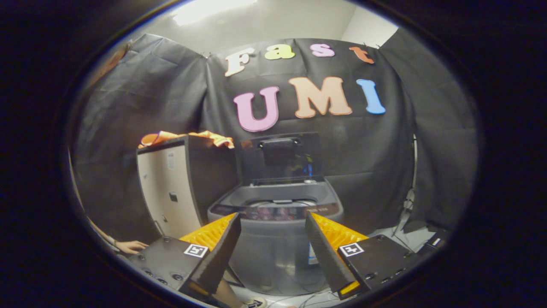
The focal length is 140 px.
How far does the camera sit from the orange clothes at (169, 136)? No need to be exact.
Looks like 14 inches.

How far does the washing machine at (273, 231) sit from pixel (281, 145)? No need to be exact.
~16 inches

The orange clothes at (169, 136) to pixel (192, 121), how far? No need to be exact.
20 inches

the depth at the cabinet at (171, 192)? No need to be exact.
It's 14 inches away.

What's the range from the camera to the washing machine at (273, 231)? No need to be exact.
Looks like 11 inches.

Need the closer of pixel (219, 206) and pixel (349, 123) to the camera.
The nearer one is pixel (219, 206).

